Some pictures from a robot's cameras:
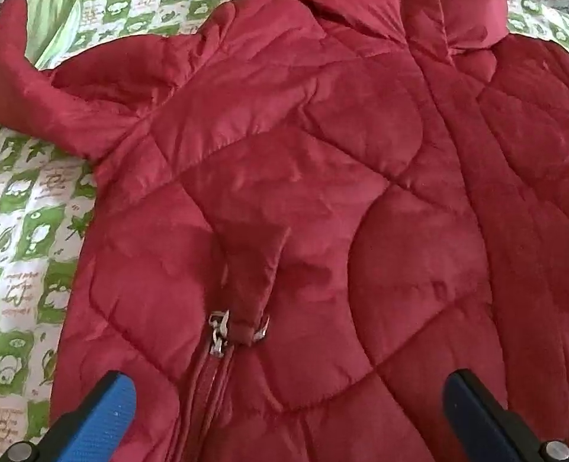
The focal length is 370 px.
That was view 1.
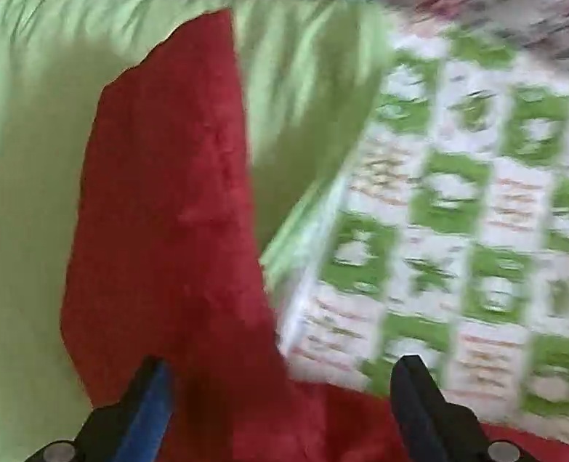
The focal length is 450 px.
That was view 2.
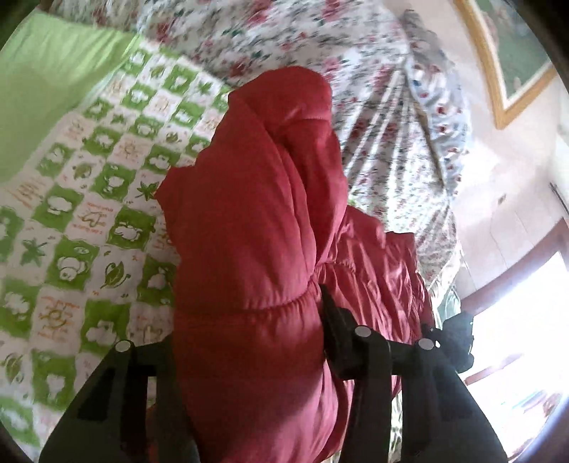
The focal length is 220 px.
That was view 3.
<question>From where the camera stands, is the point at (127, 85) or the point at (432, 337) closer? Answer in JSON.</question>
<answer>{"value": "point at (127, 85)"}</answer>
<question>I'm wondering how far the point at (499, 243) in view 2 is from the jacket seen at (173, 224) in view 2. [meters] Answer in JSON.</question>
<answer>{"value_m": 0.178}</answer>
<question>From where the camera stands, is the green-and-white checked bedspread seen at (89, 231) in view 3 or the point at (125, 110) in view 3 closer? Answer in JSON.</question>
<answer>{"value": "green-and-white checked bedspread seen at (89, 231) in view 3"}</answer>
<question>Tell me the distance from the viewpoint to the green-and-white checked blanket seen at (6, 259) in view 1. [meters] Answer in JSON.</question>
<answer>{"value_m": 0.214}</answer>
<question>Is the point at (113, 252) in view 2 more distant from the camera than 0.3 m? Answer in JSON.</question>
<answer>{"value": false}</answer>
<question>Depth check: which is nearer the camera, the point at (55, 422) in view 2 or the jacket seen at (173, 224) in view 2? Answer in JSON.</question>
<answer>{"value": "jacket seen at (173, 224) in view 2"}</answer>
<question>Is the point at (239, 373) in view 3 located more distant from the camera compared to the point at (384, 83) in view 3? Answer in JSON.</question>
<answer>{"value": false}</answer>
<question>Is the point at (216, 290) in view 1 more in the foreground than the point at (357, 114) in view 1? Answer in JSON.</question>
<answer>{"value": true}</answer>
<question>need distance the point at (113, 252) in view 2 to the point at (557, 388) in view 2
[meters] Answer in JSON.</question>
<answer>{"value_m": 0.221}</answer>
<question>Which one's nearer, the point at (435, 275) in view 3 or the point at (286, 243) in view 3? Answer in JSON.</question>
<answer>{"value": "point at (286, 243) in view 3"}</answer>
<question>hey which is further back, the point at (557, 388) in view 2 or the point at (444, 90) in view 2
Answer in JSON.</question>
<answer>{"value": "point at (444, 90) in view 2"}</answer>
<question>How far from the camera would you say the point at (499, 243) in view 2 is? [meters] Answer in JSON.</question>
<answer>{"value_m": 0.229}</answer>
